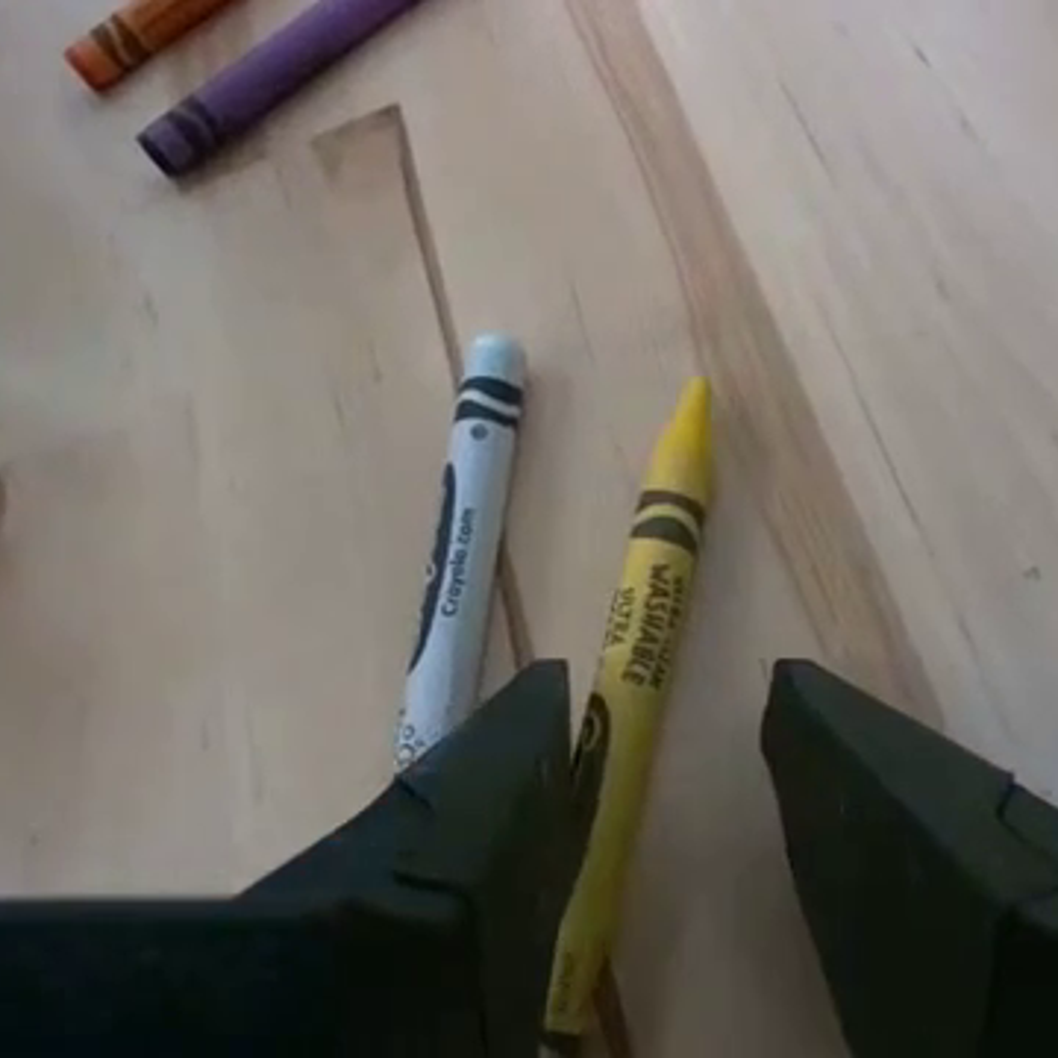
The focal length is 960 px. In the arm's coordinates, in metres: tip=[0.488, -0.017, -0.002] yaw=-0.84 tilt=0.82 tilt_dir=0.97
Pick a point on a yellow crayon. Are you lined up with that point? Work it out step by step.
Yellow crayon: pixel (636, 636)
Going straight down, the gripper lands at: (679, 705)
Offset right in the image ≈ -0.005 m
Offset up in the image ≈ 0.007 m
Image right, in the arm's axes = (cos(yaw), sin(yaw)) = (cos(-0.84), sin(-0.84)) = (0.667, -0.745)
Image up, in the arm's axes = (-sin(yaw), cos(yaw)) = (0.745, 0.667)
Move = offset right × image right + offset up × image up = -0.005 × (0.667, -0.745) + 0.007 × (0.745, 0.667) = (0.002, 0.008) m
Target = tip + move = (0.488, -0.017) + (0.002, 0.008) = (0.490, -0.009) m
Length of the move = √(0.002² + 0.008²) = 0.008 m
Lined up (within 0.02 m)? 0.008 < 0.02, so yes
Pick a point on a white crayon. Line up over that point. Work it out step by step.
White crayon: pixel (456, 551)
Going straight down, the gripper lands at: (679, 705)
Offset right in the image ≈ -0.027 m
Offset up in the image ≈ 0.020 m
Image right, in the arm's axes = (cos(yaw), sin(yaw)) = (cos(-0.84), sin(-0.84)) = (0.667, -0.745)
Image up, in the arm's axes = (-sin(yaw), cos(yaw)) = (0.745, 0.667)
Move = offset right × image right + offset up × image up = -0.027 × (0.667, -0.745) + 0.020 × (0.745, 0.667) = (-0.003, 0.033) m
Target = tip + move = (0.488, -0.017) + (-0.003, 0.033) = (0.485, 0.016) m
Length of the move = √((-0.003)² + 0.033²) = 0.033 m
Already lined up (within 0.02 m)? 0.033 ≥ 0.02, so no
